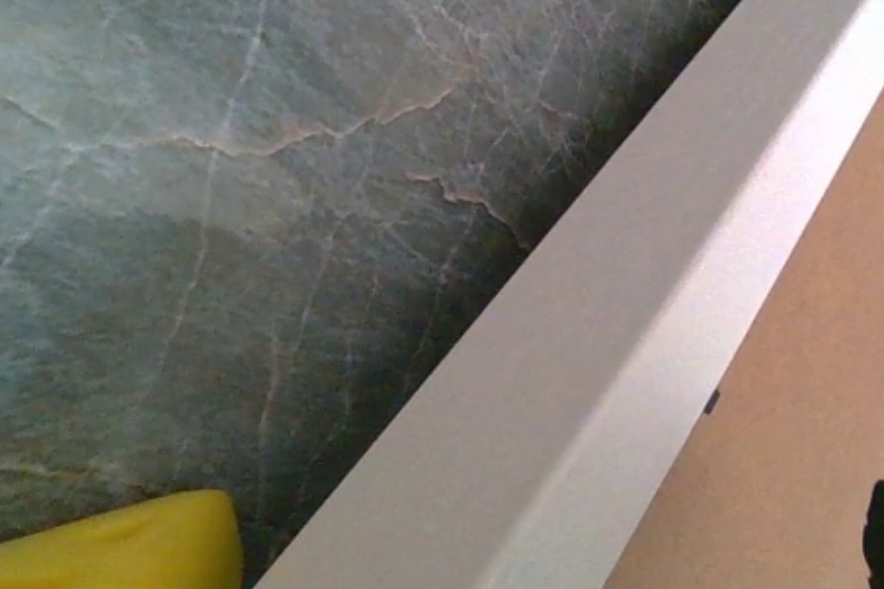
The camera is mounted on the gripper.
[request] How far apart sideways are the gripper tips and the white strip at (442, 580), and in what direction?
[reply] left 0.4 inches
